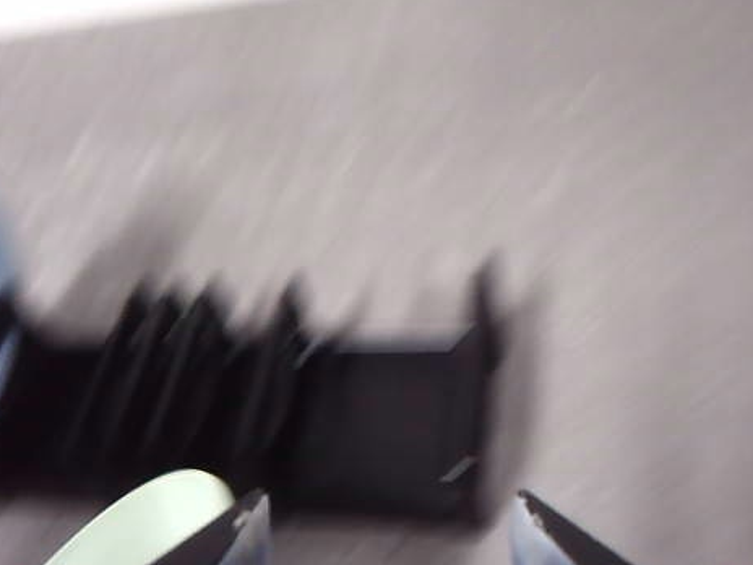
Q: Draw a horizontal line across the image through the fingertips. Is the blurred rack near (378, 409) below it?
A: No.
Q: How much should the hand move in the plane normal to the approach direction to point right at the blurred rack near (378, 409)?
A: To line the gripper up with the blurred rack near (378, 409) in its own frame, it should move 0.6 cm left and 10.5 cm down.
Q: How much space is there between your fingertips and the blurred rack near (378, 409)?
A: The Euclidean distance from the gripper fingertips to the blurred rack near (378, 409) is 29.4 cm.
